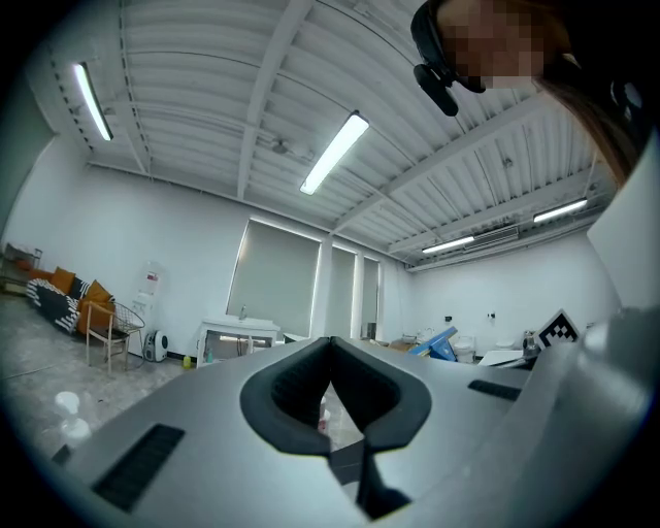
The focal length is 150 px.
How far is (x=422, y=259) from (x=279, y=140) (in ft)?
18.471

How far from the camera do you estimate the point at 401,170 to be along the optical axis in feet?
6.922

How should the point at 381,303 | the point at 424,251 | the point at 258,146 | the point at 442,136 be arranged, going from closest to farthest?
the point at 442,136
the point at 258,146
the point at 424,251
the point at 381,303

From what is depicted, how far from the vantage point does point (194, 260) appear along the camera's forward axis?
7.894ft

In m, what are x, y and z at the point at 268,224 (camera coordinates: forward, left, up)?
(3.406, 1.444, 0.907)

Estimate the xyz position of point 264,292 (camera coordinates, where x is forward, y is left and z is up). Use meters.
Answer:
(3.137, 1.415, -0.619)

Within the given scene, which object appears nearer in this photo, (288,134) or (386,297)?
(288,134)

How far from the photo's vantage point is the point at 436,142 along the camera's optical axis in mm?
1533

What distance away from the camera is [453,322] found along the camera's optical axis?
398.0 cm

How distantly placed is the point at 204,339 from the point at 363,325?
148.86 inches

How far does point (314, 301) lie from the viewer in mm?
3662

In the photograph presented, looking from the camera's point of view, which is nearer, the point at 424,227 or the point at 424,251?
the point at 424,227

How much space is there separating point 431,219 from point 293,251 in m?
3.336

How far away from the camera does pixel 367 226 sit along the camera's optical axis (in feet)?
12.653

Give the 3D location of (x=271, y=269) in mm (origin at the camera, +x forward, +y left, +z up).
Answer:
(3300, 1305, -139)

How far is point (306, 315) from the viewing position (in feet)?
11.614

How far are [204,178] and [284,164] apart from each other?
1757 millimetres

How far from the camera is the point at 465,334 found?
11.704ft

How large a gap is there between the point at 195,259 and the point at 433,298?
6.613 m

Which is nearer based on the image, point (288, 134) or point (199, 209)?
point (288, 134)

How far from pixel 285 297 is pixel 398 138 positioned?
3518 mm

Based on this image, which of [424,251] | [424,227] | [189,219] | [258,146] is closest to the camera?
[258,146]

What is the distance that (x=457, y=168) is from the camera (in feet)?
5.940
